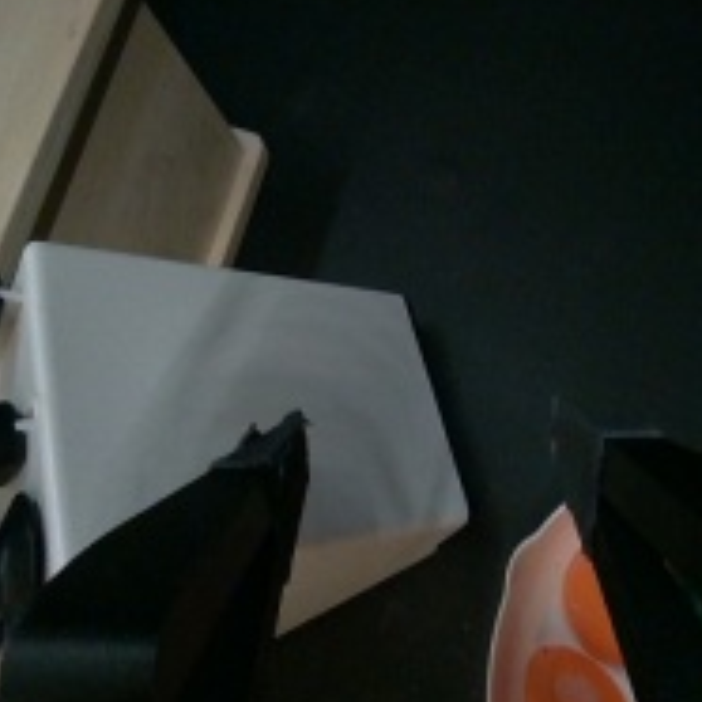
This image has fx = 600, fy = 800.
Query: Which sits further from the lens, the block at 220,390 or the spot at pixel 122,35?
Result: spot at pixel 122,35
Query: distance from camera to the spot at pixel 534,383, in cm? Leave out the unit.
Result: 21.9
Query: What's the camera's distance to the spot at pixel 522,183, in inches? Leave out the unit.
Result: 9.5
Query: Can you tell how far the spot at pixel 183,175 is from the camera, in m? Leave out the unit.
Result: 0.267
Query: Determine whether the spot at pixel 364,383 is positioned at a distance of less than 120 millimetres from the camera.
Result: no
